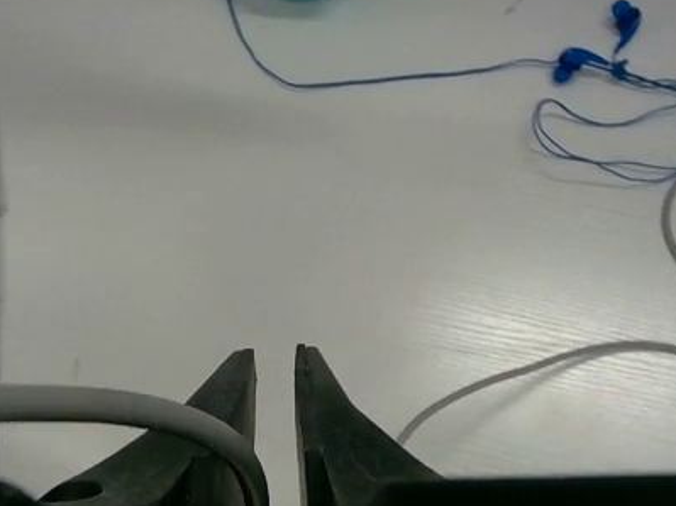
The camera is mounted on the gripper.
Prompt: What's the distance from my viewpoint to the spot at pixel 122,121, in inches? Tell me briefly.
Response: The depth of the spot at pixel 122,121 is 19.2 in.

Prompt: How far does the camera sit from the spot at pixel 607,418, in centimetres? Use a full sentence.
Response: The z-distance from the camera to the spot at pixel 607,418 is 37.1 cm.

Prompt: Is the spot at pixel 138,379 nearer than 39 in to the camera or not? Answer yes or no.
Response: Yes.

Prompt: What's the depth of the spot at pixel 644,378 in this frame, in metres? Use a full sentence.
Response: The estimated depth of the spot at pixel 644,378 from the camera is 0.377 m.

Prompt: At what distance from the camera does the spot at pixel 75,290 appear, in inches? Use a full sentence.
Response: In camera coordinates, the spot at pixel 75,290 has a depth of 17.4 in.

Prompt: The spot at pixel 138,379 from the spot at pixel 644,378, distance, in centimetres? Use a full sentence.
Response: The real-world distance between the spot at pixel 138,379 and the spot at pixel 644,378 is approximately 29.8 cm.

